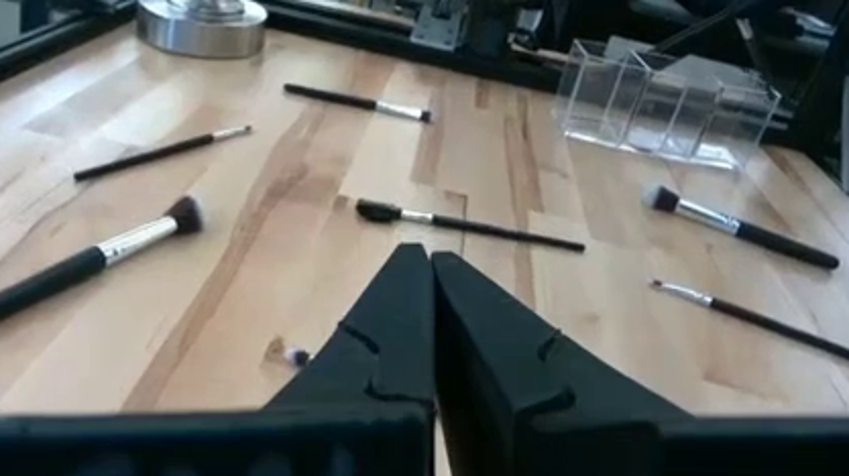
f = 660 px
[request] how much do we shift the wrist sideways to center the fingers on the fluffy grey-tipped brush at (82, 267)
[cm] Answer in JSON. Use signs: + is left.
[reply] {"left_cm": 13.8}
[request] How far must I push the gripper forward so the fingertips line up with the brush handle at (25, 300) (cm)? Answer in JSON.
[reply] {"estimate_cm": 13.4}
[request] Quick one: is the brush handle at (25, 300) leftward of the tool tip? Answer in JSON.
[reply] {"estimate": true}
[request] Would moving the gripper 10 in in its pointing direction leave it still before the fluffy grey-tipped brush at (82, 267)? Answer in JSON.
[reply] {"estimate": false}
